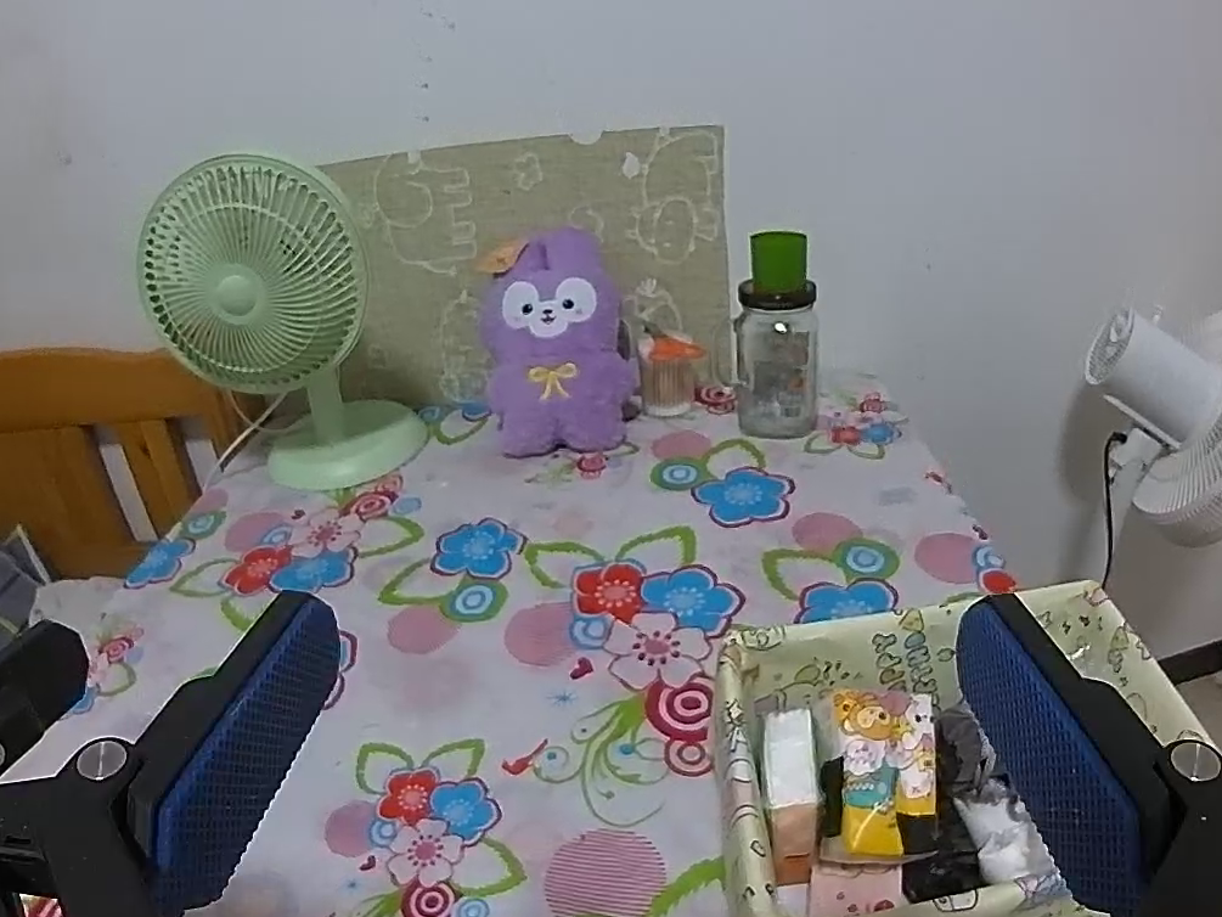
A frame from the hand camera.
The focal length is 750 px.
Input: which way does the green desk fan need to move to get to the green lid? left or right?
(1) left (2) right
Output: 2
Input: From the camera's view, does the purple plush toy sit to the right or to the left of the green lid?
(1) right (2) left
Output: 2
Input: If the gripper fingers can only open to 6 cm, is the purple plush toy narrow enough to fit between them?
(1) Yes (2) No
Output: 2
